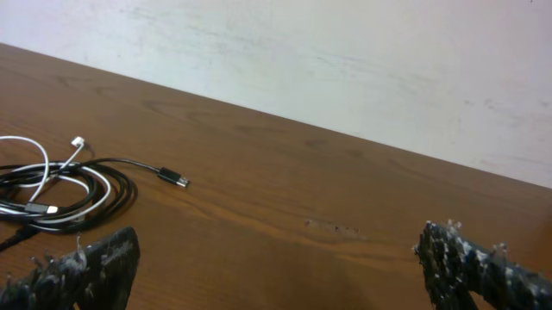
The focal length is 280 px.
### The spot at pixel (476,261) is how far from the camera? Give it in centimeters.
roughly 6.9 cm

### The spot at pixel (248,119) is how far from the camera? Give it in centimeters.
roughly 57.9 cm

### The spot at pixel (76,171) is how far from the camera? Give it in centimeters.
roughly 33.6 cm

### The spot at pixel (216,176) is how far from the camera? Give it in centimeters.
roughly 39.9 cm

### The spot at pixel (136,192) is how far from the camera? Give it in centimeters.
roughly 34.2 cm

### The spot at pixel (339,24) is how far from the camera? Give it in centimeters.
roughly 51.8 cm

